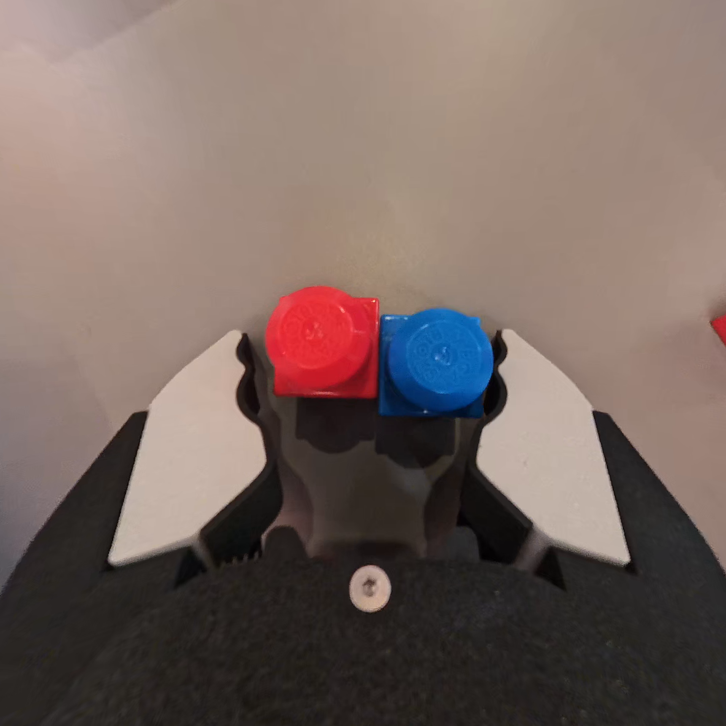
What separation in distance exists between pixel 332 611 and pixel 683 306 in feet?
0.576

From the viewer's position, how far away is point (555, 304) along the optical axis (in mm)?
141

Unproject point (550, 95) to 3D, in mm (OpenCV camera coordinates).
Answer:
(88, -125, 151)

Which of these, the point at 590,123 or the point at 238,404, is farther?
the point at 590,123

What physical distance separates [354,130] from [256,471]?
155 mm

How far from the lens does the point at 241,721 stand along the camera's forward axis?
40 millimetres

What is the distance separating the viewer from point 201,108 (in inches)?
6.23

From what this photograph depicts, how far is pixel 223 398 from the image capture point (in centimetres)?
9.1

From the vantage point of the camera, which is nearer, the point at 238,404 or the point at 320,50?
the point at 238,404

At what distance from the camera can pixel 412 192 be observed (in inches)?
5.88

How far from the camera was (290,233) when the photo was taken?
15.0cm

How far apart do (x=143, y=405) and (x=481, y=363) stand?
13.4cm

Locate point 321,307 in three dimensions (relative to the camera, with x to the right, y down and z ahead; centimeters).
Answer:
(-1.1, -1.5, 9.0)

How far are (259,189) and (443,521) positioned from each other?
0.529 ft

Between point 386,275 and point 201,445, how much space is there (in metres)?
0.100

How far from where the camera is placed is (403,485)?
135mm

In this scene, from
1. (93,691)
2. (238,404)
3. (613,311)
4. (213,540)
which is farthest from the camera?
(613,311)

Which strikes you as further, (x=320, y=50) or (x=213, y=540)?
(x=320, y=50)

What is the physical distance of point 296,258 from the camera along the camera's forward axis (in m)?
0.148

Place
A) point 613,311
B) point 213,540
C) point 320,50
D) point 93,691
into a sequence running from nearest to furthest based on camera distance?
1. point 93,691
2. point 213,540
3. point 613,311
4. point 320,50

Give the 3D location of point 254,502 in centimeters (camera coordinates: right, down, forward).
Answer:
(-2.1, 2.8, 7.0)

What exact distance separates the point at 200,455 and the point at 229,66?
18.4cm

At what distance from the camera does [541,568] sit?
0.201 feet
